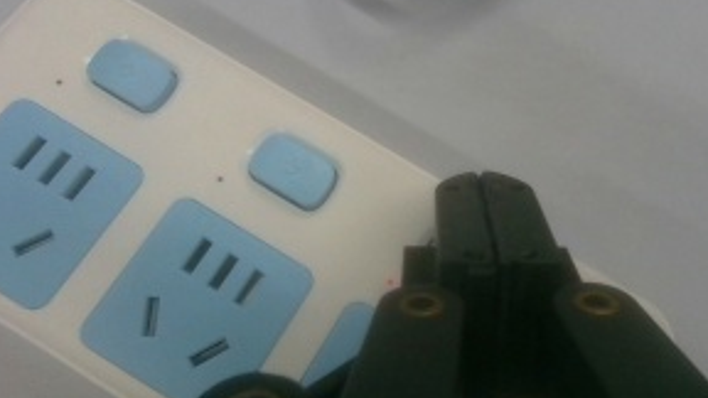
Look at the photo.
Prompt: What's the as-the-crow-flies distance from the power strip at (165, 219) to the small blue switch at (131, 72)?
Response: 34 mm

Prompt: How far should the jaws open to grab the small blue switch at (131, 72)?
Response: 12 mm

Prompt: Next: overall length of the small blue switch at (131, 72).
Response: 19 mm

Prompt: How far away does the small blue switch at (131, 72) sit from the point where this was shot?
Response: 116 mm

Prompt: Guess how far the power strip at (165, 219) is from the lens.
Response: 109 mm

